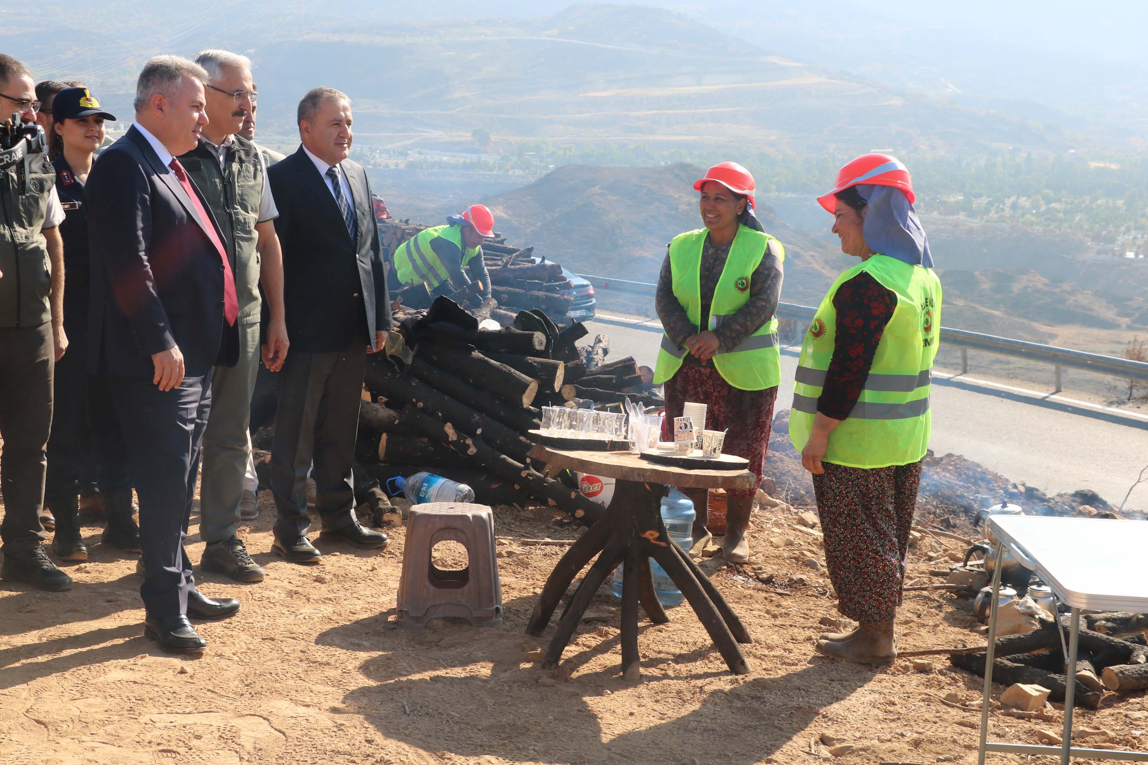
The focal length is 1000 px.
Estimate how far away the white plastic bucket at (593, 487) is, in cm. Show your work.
Edges: (576, 473), (615, 480)
Actual size ≈ 27.4 cm
Size in pixels = sqrt((615 - 576)^2 + (480 - 473)^2) = 40 px
Distance from the camera = focal length * actual size / size in pixels = 1000 * 27.4 / 40 = 685.0 cm
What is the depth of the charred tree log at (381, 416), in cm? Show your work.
Edges: (358, 416), (399, 416)
Actual size ≈ 28.7 cm
Size in pixels = 399 - 358 = 41 px
Distance from the camera = focal length * actual size / size in pixels = 1000 * 28.7 / 41 = 700.0 cm
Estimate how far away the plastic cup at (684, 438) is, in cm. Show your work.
Edges: (684, 416), (685, 455)
Actual size ≈ 17.5 cm
Size in pixels = sqrt((685 - 684)^2 + (455 - 416)^2) = 39 px
Distance from the camera = focal length * actual size / size in pixels = 1000 * 17.5 / 39 = 448.7 cm
